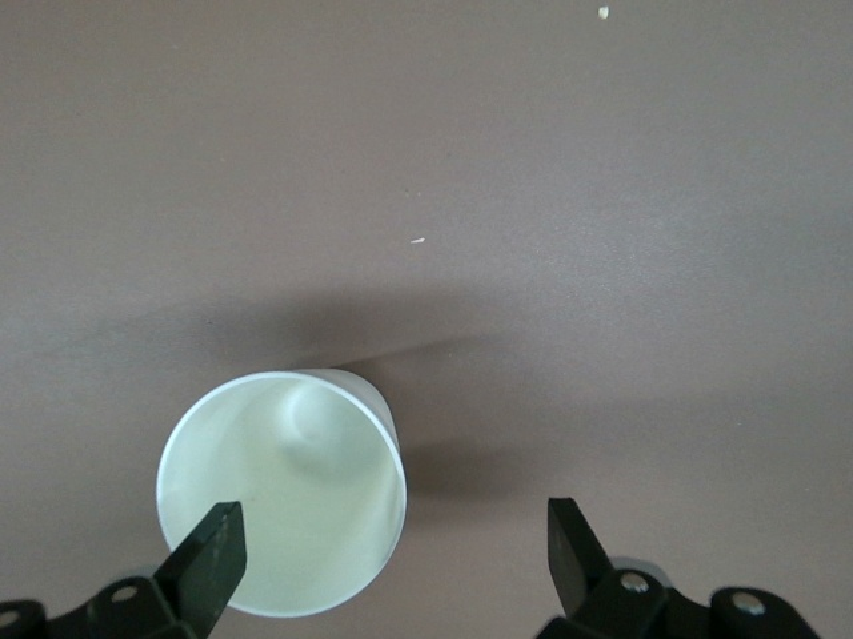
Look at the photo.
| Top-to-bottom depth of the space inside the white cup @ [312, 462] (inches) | 3.1 |
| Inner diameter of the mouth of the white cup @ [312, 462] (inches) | 2.8 |
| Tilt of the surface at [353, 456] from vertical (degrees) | 87 |
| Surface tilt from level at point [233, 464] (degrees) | 84 |
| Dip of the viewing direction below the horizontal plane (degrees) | 85 |
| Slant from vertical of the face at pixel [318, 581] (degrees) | 9 |
